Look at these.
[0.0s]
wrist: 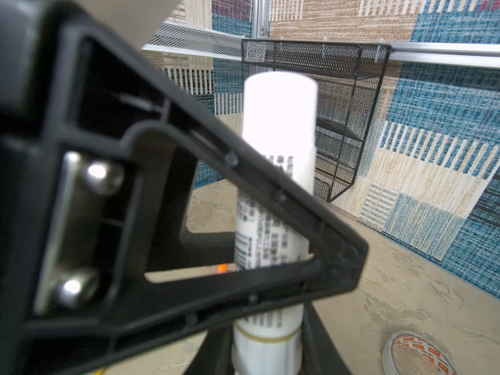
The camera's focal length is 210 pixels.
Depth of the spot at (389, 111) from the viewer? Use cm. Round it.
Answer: 46 centimetres
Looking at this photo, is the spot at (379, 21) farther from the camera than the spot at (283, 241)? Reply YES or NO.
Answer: YES
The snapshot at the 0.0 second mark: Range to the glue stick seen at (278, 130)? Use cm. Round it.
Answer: 6 centimetres
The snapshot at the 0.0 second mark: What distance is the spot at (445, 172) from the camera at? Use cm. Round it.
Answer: 41 centimetres
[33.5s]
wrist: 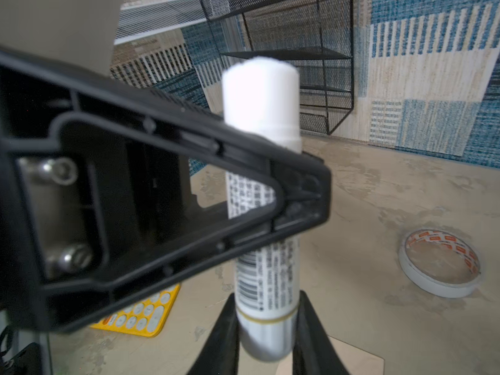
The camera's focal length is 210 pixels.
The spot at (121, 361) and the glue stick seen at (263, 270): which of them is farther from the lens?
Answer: The spot at (121, 361)
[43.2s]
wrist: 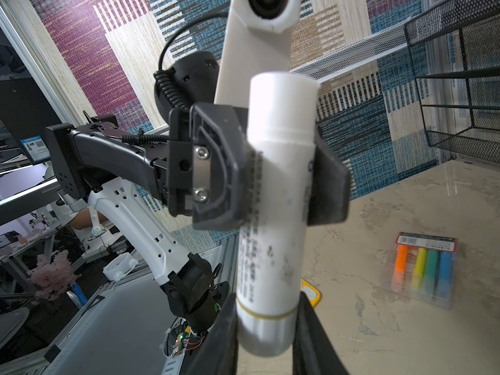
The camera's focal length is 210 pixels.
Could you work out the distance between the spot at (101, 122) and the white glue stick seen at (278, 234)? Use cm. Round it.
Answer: 38 centimetres
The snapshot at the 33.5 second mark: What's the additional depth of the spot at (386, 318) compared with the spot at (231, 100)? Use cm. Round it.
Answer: 20 centimetres
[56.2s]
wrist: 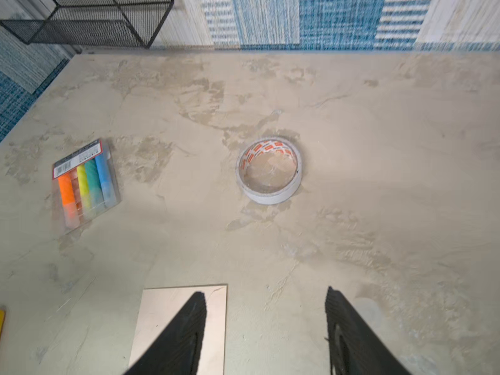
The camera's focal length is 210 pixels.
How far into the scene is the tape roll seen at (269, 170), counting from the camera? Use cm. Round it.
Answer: 31 centimetres
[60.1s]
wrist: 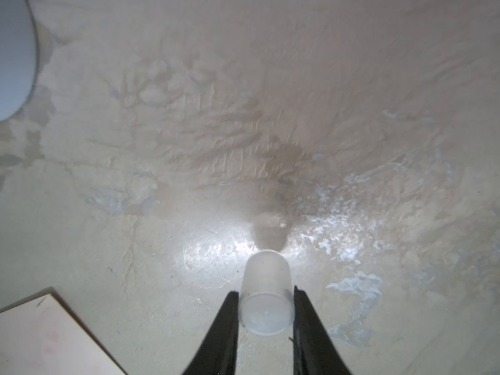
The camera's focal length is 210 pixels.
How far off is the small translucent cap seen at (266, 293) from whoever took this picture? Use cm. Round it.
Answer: 9 centimetres
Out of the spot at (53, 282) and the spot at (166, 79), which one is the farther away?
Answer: The spot at (53, 282)
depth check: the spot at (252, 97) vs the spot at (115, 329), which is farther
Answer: The spot at (115, 329)
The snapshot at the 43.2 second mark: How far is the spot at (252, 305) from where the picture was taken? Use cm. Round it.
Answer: 7 centimetres
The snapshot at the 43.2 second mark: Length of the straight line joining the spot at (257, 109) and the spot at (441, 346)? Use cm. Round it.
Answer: 38 centimetres
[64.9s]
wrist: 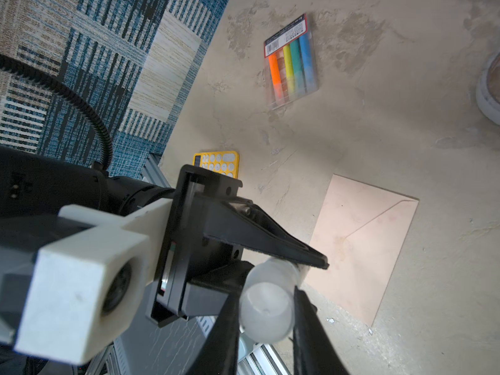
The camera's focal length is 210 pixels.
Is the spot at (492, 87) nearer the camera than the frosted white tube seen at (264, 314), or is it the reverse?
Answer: The frosted white tube seen at (264, 314)
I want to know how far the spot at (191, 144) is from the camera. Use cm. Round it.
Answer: 57 centimetres
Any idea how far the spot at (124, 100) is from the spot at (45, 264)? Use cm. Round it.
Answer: 65 centimetres
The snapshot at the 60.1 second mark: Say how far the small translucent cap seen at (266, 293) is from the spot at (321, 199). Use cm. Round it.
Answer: 5 centimetres
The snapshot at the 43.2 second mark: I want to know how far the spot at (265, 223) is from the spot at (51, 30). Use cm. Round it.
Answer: 83 centimetres
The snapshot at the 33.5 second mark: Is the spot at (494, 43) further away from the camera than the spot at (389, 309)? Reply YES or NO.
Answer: YES
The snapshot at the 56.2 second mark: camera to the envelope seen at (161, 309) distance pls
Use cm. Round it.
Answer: 27 centimetres
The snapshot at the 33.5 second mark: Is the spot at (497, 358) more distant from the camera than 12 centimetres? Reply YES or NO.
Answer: YES
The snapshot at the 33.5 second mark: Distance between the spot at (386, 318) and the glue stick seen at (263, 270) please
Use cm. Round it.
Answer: 29 centimetres
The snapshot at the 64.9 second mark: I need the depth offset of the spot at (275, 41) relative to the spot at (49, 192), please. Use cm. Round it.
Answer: 26 centimetres
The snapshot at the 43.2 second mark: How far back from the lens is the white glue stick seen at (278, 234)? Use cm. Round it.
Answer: 7 centimetres
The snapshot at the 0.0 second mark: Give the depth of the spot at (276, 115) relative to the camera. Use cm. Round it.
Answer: 6 centimetres
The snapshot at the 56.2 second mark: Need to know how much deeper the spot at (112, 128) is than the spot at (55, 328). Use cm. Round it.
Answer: 14 centimetres
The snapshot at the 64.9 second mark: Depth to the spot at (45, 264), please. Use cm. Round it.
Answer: 7 centimetres
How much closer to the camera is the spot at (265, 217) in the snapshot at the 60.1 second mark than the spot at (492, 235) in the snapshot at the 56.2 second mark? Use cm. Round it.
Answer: 9 centimetres
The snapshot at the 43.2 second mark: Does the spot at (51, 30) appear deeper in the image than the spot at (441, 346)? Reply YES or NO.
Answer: YES
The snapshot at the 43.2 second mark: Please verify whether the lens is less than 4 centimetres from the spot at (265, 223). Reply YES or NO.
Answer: NO
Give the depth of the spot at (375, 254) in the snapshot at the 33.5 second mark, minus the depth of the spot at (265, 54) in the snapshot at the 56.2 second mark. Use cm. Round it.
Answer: -10 centimetres
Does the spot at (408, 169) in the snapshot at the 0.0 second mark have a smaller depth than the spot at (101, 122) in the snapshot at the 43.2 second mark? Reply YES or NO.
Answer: NO
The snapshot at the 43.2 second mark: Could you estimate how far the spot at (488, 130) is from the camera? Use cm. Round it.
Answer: 48 centimetres
